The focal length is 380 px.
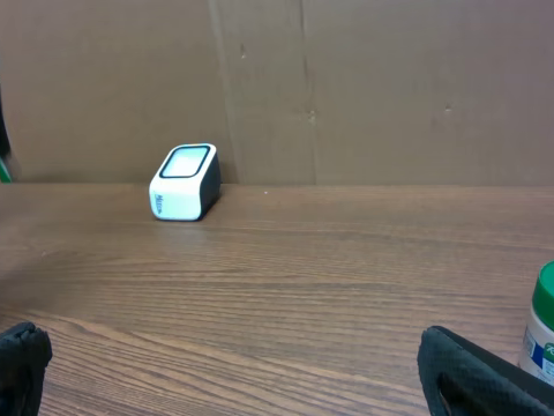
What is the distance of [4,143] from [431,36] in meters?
0.529

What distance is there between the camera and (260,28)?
567 millimetres

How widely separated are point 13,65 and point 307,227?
2.397 feet

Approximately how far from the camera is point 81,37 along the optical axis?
2.195 ft

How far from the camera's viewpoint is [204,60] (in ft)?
2.021

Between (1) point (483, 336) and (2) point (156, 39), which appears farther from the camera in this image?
(2) point (156, 39)

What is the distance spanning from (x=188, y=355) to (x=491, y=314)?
0.272 m

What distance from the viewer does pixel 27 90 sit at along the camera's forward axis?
2.529ft

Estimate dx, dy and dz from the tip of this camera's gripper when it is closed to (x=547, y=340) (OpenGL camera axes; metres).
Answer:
(0.181, -0.050, -0.161)

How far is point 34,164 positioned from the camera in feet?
2.848

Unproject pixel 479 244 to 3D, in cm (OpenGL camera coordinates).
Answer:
(22.8, -4.1, -44.7)

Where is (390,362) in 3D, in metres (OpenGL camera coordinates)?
(0.091, -0.125, -0.312)

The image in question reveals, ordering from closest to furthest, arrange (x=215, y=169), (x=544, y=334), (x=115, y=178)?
(x=544, y=334) → (x=215, y=169) → (x=115, y=178)

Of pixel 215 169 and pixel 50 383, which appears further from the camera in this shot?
pixel 215 169

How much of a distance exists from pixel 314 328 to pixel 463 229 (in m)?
0.245

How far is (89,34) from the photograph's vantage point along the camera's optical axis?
66.0 centimetres

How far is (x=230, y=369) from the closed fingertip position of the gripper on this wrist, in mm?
248

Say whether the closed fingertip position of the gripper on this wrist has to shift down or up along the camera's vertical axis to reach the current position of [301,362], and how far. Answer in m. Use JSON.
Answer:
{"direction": "down", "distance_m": 0.095}

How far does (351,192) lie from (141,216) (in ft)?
1.148

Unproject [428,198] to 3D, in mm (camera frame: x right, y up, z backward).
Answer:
(217, 14, -563)

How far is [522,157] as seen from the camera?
1.795 ft

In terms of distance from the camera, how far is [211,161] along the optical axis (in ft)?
1.956

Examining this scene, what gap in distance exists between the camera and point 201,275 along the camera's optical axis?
44.6 cm

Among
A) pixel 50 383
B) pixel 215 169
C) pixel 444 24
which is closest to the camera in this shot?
pixel 50 383

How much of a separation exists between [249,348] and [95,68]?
2.044ft

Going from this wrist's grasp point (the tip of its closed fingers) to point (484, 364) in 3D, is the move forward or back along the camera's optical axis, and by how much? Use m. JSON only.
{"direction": "back", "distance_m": 0.017}

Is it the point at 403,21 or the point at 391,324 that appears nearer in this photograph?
the point at 391,324
